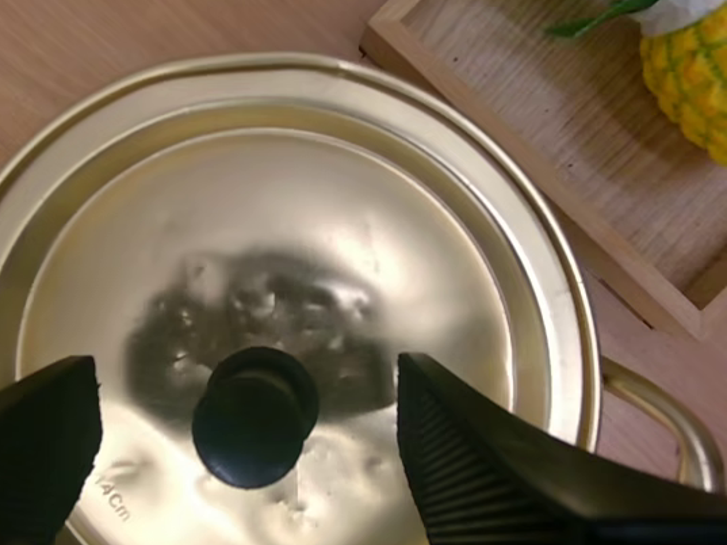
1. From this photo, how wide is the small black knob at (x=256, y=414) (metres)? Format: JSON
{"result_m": 0.023}
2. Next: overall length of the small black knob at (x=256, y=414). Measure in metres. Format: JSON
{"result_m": 0.033}
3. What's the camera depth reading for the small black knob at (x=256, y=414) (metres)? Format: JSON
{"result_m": 0.108}
